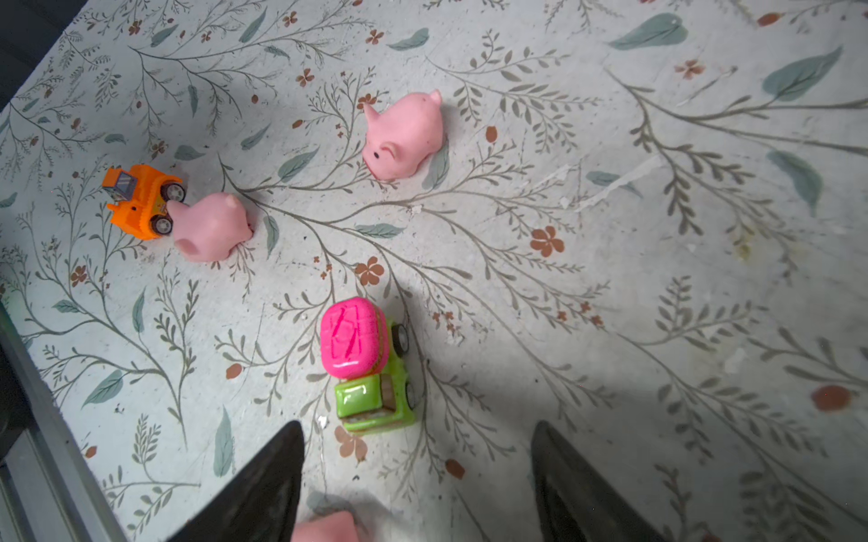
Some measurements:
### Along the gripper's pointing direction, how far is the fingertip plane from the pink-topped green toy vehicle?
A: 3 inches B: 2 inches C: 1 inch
C: 1 inch

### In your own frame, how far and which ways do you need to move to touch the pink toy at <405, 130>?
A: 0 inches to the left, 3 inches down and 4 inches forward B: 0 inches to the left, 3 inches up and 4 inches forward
B: 0 inches to the left, 3 inches up and 4 inches forward

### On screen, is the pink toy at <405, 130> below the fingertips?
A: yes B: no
B: no

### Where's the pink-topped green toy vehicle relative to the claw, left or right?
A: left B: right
A: left

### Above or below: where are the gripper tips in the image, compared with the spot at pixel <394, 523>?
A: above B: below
A: above

